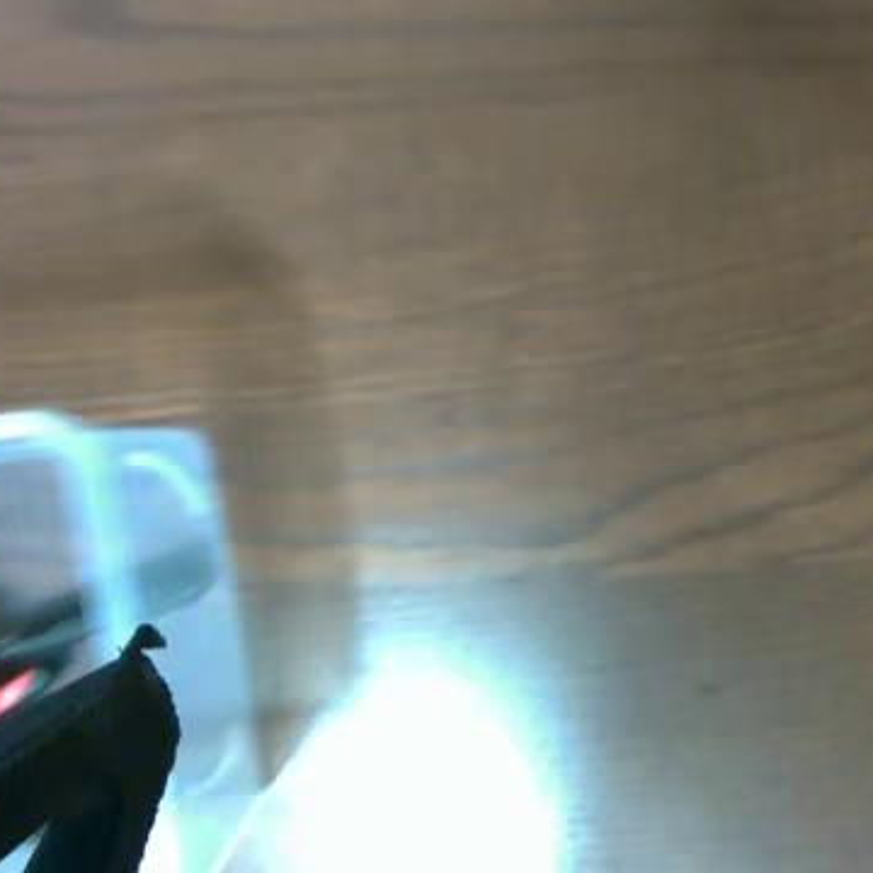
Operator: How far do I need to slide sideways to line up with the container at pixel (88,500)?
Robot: Should be 19.1 cm to the left.
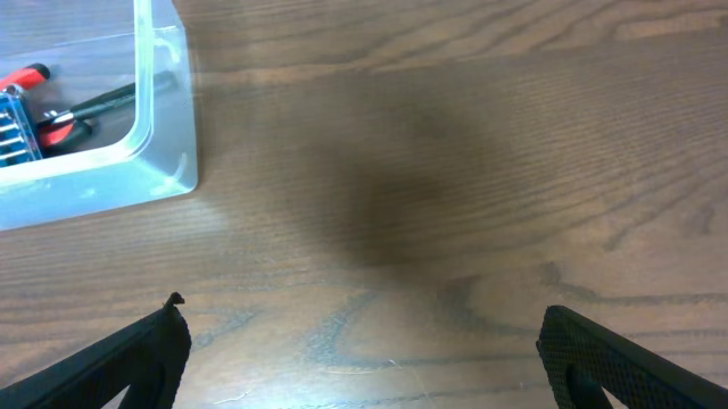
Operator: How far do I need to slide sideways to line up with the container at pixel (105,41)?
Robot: Should be 22.7 cm to the left.
